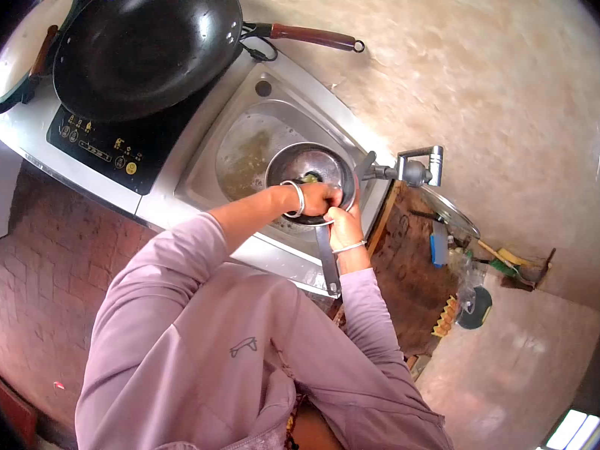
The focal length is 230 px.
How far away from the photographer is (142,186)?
0.334 m

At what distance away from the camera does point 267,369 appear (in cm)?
19.1

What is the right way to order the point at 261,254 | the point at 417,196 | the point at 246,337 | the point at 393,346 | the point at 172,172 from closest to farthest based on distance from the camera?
the point at 246,337, the point at 393,346, the point at 172,172, the point at 261,254, the point at 417,196

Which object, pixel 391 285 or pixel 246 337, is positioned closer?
pixel 246 337

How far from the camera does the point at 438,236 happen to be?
2.885 feet

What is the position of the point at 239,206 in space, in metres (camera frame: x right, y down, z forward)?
(-0.076, -0.023, 0.282)

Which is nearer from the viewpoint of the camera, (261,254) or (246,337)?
(246,337)

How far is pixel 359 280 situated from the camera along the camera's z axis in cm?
35.2

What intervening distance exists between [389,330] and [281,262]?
339 millimetres

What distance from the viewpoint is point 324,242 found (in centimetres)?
40.4

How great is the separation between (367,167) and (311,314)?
404 mm

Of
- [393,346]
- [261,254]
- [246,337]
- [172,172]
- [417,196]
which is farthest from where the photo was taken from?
[417,196]

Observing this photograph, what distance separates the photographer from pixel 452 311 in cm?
131.3

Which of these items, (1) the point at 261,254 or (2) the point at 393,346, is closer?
(2) the point at 393,346

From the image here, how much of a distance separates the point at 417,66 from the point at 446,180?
1.552ft

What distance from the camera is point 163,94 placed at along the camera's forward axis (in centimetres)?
29.3

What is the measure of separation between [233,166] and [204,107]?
0.611ft

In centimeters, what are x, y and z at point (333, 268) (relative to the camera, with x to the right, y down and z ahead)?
(6.1, 8.1, 41.8)

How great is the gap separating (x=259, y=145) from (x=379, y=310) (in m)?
0.494

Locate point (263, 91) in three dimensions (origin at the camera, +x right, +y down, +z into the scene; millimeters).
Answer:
(-84, -296, 449)

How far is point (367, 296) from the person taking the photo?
34.3 cm

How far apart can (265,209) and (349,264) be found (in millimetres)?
161

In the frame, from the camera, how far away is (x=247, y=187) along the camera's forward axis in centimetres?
59.6
